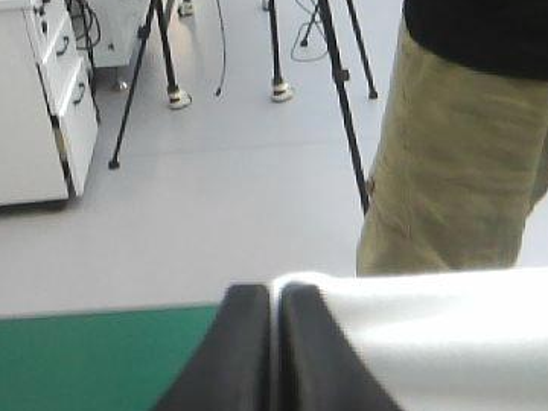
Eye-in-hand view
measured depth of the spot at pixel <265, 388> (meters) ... 0.100
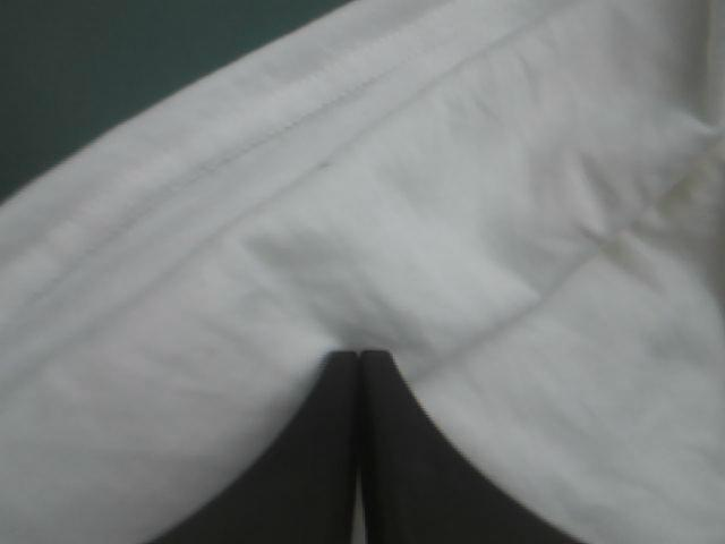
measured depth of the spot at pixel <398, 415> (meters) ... 0.089
